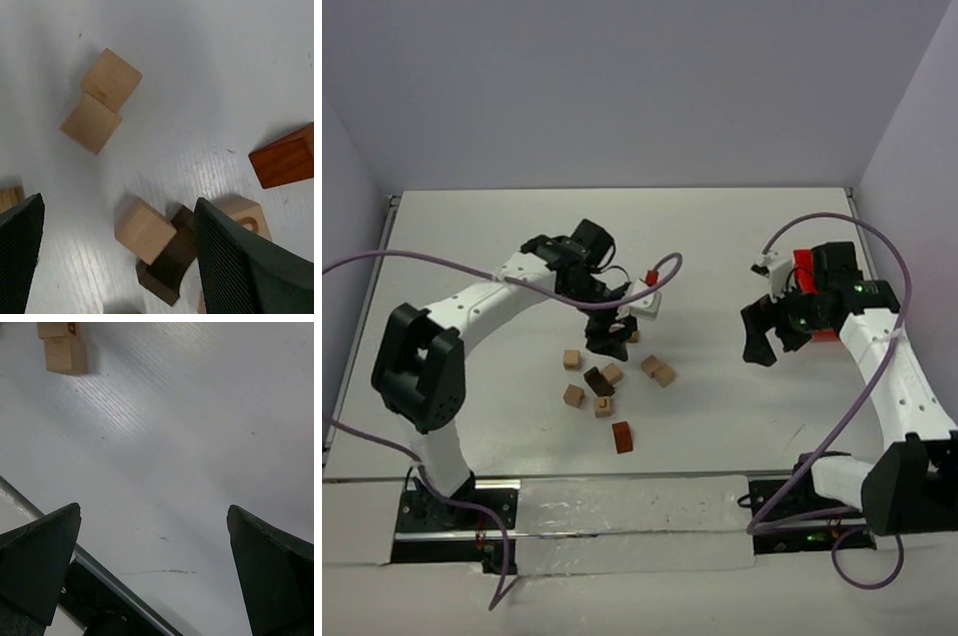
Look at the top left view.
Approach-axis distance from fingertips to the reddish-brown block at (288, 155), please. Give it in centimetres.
That'd be 8.4 centimetres.

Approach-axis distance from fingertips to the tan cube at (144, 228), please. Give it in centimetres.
That'd be 3.6 centimetres.

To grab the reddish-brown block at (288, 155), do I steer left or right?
Right, that's it.

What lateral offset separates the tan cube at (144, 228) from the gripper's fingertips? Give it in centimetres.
Maybe 1.4 centimetres to the right.

